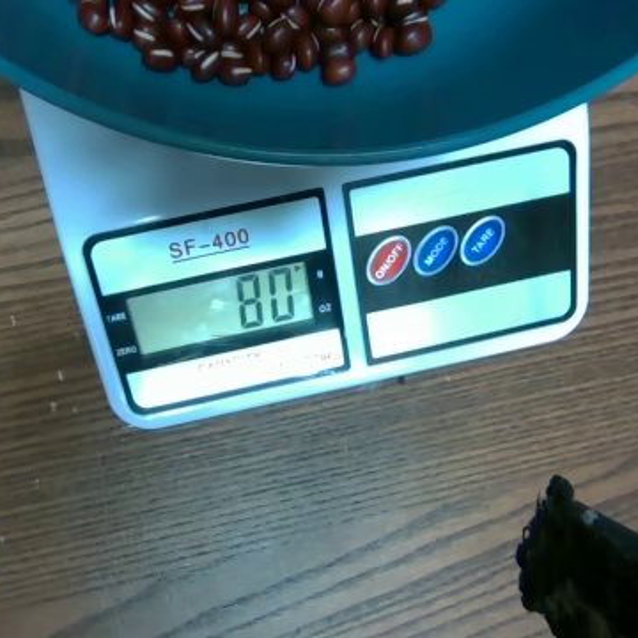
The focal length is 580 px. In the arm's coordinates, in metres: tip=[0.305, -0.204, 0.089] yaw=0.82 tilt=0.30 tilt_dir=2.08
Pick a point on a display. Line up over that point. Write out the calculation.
Display: at (224, 305)
Where the gripper would land: (241, 384)
Error right in the picture ≈ -0.006 m
Error up in the picture ≈ 0.025 m
Picture right, in the arm's axes = (cos(yaw), sin(yaw)) = (cos(0.82), sin(0.82)) = (0.682, 0.731)
Picture up, in the arm's axes = (-sin(yaw), cos(yaw)) = (-0.731, 0.682)
Move = error right × picture right + error up × picture up = -0.006 × (0.682, 0.731) + 0.025 × (-0.731, 0.682) = (-0.022, 0.013) m
New position = tip + move = (0.305, -0.204) + (-0.022, 0.013) = (0.283, -0.191) m
Length of the move = √((-0.022)² + 0.013²) = 0.026 m
Already lined up (within 0.02 m)? 0.026 ≥ 0.02, so no
